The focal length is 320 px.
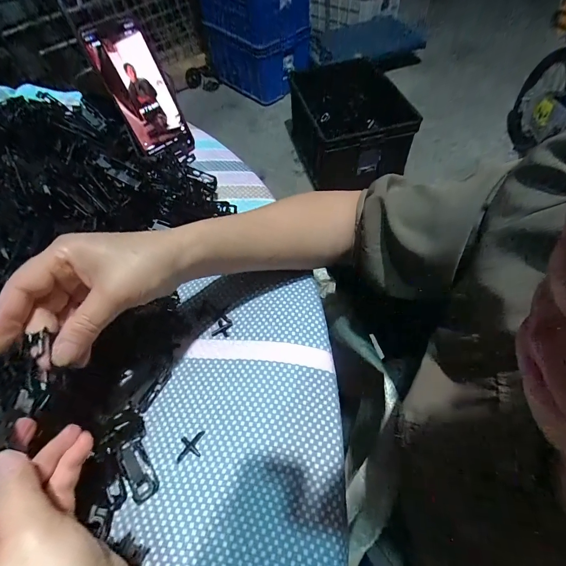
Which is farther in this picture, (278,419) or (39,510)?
(278,419)

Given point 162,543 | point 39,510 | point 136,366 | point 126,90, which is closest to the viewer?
point 39,510

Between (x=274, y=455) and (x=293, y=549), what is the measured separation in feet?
0.190

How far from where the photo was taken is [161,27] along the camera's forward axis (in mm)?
1960

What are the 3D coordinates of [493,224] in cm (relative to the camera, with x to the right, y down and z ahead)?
(14.8, -4.1, 22.8)

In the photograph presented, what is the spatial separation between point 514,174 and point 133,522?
0.357 meters

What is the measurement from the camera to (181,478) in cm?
24.6

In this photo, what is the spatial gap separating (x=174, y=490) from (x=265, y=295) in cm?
17.8

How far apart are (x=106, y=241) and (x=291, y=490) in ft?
0.717

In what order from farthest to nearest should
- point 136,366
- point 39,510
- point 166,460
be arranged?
point 136,366 → point 166,460 → point 39,510

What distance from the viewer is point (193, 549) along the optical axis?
0.729 ft

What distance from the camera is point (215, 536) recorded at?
0.739ft

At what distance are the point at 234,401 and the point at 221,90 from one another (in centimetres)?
258.6

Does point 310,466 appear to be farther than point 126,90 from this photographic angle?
No

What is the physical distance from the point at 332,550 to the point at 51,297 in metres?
0.253

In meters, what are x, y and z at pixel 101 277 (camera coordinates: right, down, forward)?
(-0.113, -0.003, 0.202)

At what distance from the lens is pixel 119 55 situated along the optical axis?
1.295 feet

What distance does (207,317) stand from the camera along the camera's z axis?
31.9 centimetres

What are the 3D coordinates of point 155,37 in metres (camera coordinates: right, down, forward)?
(-0.819, -1.580, 2.092)

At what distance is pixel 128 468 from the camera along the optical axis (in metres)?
0.250

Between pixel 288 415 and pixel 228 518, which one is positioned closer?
pixel 228 518

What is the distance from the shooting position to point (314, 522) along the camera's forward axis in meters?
0.226

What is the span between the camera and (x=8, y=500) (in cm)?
15.9
